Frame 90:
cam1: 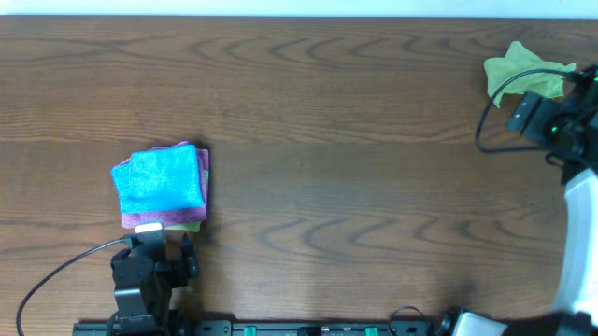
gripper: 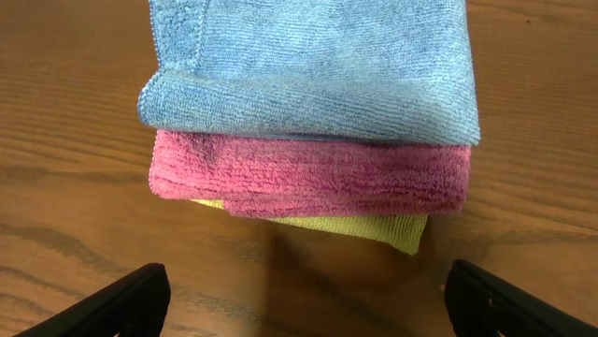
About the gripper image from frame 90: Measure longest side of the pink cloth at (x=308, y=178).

0.152 m

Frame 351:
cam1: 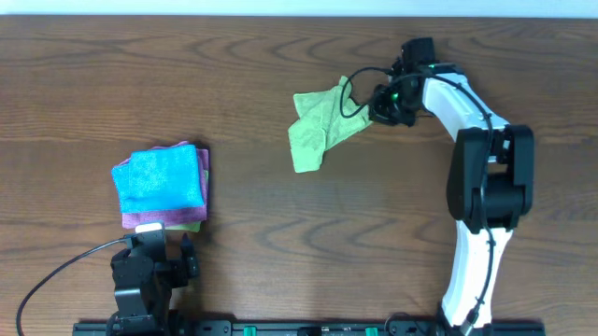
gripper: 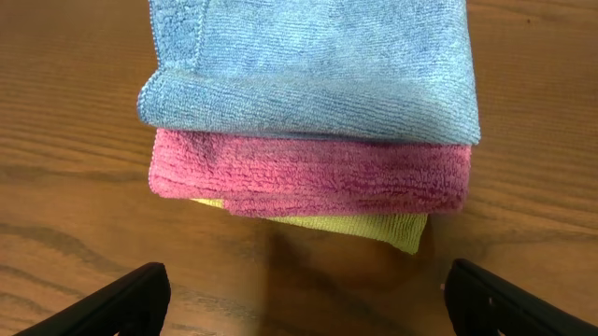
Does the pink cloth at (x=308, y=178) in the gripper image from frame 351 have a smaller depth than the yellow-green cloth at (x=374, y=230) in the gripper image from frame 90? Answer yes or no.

yes

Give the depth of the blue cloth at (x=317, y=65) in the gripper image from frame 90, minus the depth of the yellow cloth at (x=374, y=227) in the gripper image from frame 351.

-0.022 m

